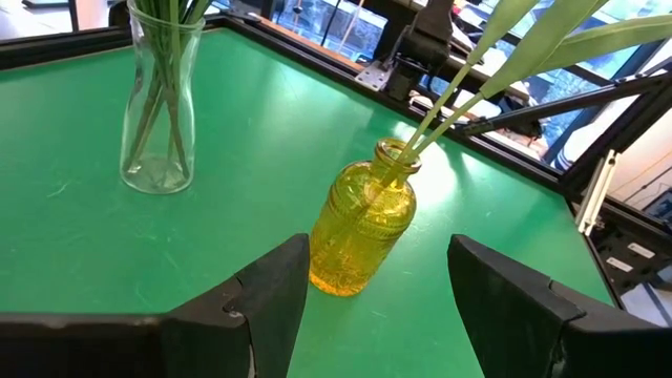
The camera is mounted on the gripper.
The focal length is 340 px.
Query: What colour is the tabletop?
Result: Green.
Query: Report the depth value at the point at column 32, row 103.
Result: 31.6 centimetres
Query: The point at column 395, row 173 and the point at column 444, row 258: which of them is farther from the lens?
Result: the point at column 444, row 258
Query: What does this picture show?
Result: A robot gripper's dark fingers are near a yellow glass vase holding green stems on a green table, with a clear glass vase nearby.
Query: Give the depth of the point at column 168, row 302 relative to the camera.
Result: 22.4 centimetres
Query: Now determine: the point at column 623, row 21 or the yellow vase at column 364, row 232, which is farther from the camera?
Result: the yellow vase at column 364, row 232
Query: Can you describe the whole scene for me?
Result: Two glass vases with green plant stems stand on a scuffed green surface with a dark frame around it, one vase clear and the other yellow. Two black gripper fingers reach in from the bottom of the view. Behind the table are black mechanical parts and bright windows.
